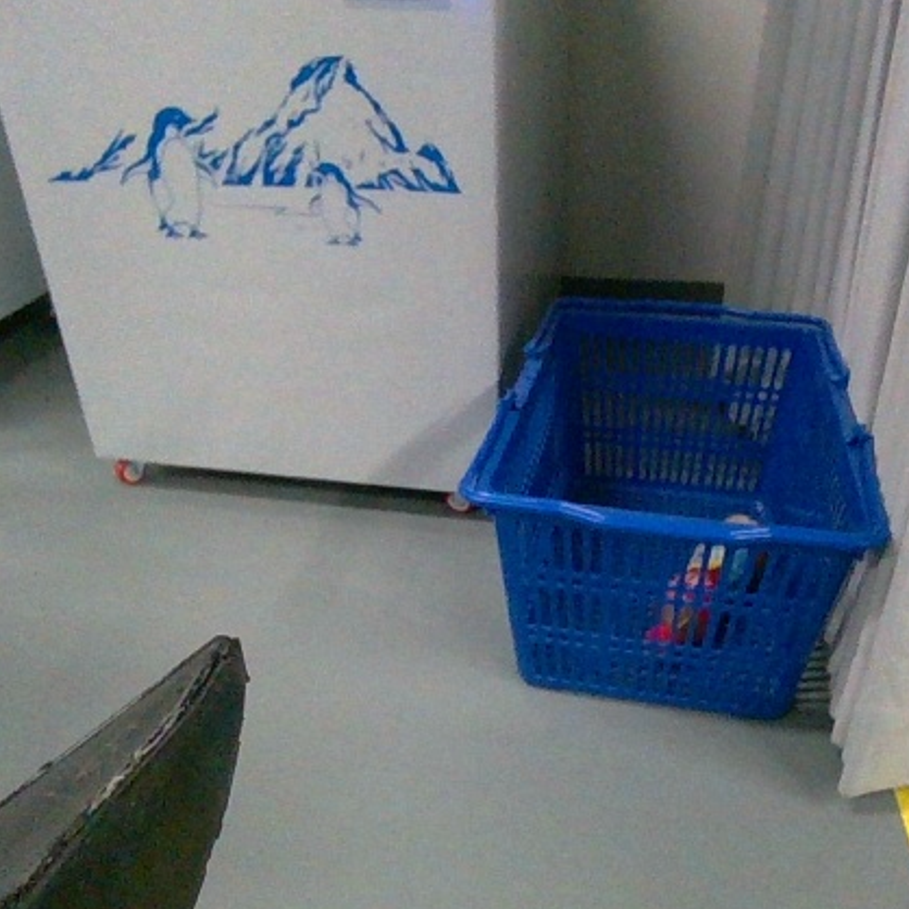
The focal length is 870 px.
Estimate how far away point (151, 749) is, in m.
0.08
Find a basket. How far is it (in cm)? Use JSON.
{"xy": [653, 422], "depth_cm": 104.0}
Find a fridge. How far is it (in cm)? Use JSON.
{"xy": [285, 153], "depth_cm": 80.9}
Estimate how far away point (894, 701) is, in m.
0.65
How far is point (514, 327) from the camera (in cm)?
97.8
